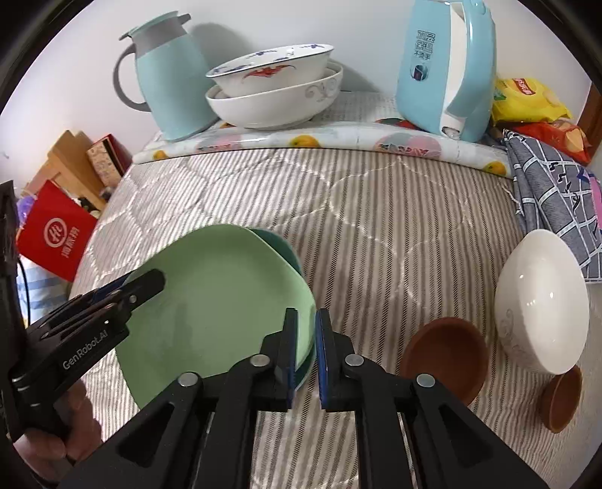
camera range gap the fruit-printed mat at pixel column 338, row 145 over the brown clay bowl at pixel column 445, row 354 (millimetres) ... 108
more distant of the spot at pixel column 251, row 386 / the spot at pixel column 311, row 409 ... spot at pixel column 311, row 409
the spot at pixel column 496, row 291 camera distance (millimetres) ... 154
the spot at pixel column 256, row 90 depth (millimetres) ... 212
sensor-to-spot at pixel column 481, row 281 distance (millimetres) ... 168
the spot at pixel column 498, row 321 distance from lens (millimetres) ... 140
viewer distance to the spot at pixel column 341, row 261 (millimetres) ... 197
